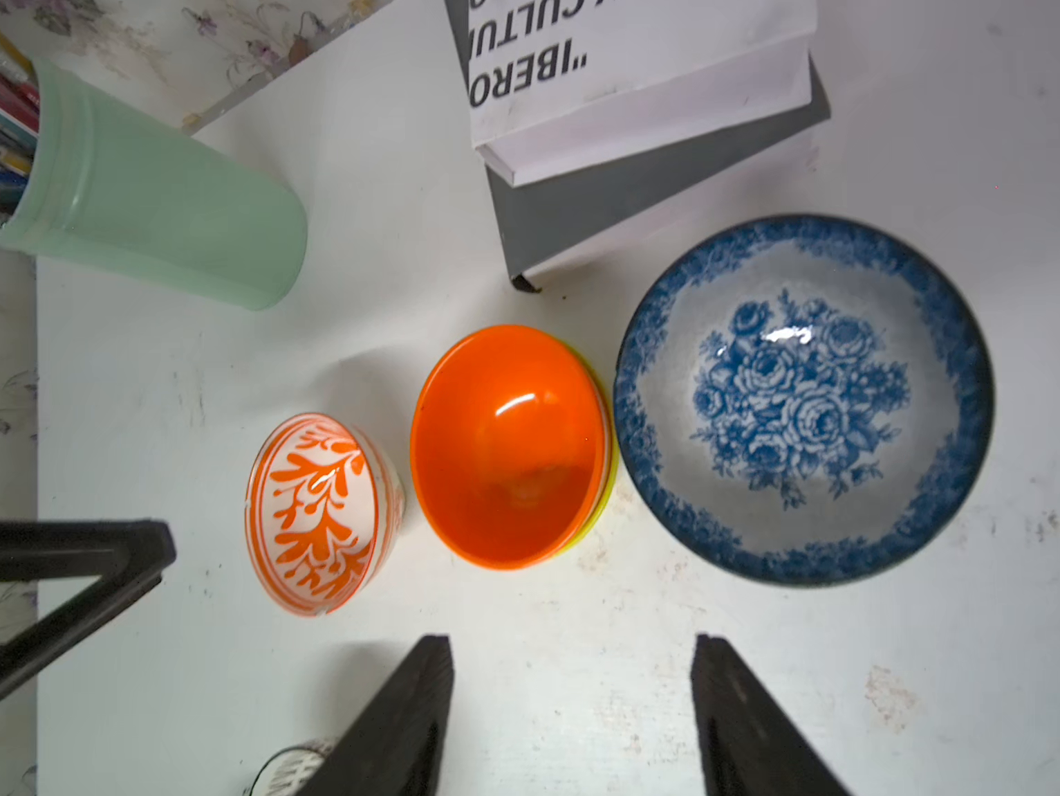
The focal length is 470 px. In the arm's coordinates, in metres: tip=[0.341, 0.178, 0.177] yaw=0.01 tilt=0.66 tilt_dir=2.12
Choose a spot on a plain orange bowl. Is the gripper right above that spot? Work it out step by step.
Plain orange bowl: at (511, 435)
Where the gripper would land: (682, 524)
Error right in the picture: about -0.098 m
Error up in the picture: about 0.045 m
Picture right, in the arm's axes = (cos(yaw), sin(yaw)) = (cos(0.01), sin(0.01)) = (1.000, 0.010)
Picture up, in the arm's axes = (-sin(yaw), cos(yaw)) = (-0.010, 1.000)
Move = error right * picture right + error up * picture up = -0.098 * (1.000, 0.010) + 0.045 * (-0.010, 1.000) = (-0.098, 0.044) m
New position = tip + move = (0.341, 0.178) + (-0.098, 0.044) = (0.243, 0.222) m
Distance to move = sqrt((-0.098)^2 + 0.044^2) = 0.107 m
Lined up (within 0.02 m)? 0.107 >= 0.02, so no
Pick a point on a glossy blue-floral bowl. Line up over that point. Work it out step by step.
Glossy blue-floral bowl: at (805, 374)
Where the gripper would land: (682, 524)
Error right in the picture: about 0.058 m
Error up in the picture: about 0.068 m
Picture right, in the arm's axes = (cos(yaw), sin(yaw)) = (cos(0.01), sin(0.01)) = (1.000, 0.010)
Picture up, in the arm's axes = (-sin(yaw), cos(yaw)) = (-0.010, 1.000)
Move = error right * picture right + error up * picture up = 0.058 * (1.000, 0.010) + 0.068 * (-0.010, 1.000) = (0.057, 0.069) m
New position = tip + move = (0.341, 0.178) + (0.057, 0.069) = (0.398, 0.247) m
Distance to move = sqrt(0.057^2 + 0.069^2) = 0.089 m
Lined up already (within 0.02 m)? 0.089 >= 0.02, so no
